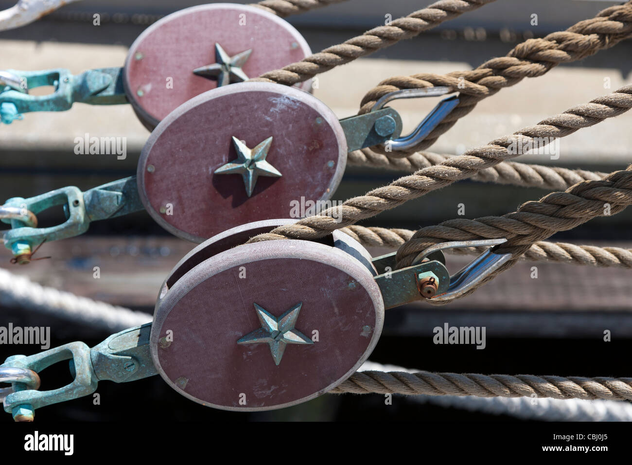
What depth does the camera see the green patina metal fitting at pixel (407, 279) at? Use centimetres. Answer in a sentence.
Answer: I'd estimate 89.1 cm.
Depth of the five-pointed star at pixel (277, 331) from the viewer? Use centimetres. Tell me briefly.
Answer: About 86.6 cm.
How wide do my fingers need to spread to hold the five-pointed star at pixel (277, 331)? Use centimetres. Tell me briefly.
Answer: Around 6.1 cm across.
From this vantage point, how far off is the wooden pulley block at pixel (265, 318)? Use centimetres. Tell me briefly.
Answer: Approximately 86.2 cm.
Please work out how wide the wooden pulley block at pixel (265, 318) is. Use centimetres. Tell me briefly.
Answer: Probably around 17.0 cm.
